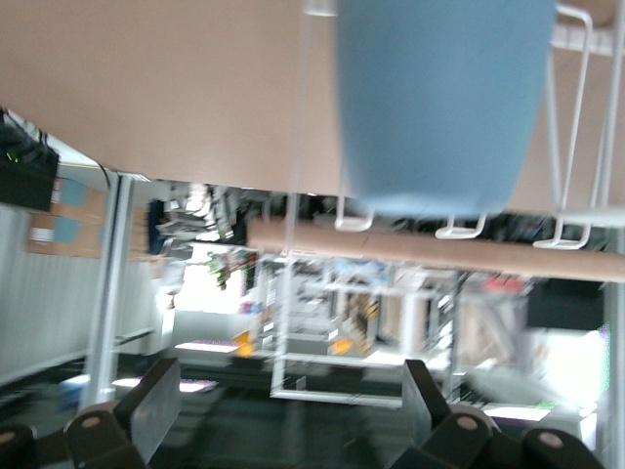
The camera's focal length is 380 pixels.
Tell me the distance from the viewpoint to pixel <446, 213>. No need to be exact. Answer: Estimated at 6 in.
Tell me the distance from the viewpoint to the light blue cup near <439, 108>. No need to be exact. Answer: Estimated at 5 in.
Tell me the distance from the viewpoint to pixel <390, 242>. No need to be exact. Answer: Estimated at 7 in.
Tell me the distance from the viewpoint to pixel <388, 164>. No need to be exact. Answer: Estimated at 6 in.
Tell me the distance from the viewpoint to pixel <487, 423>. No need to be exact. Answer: Estimated at 4 in.
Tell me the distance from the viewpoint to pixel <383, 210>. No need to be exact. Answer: Estimated at 6 in.
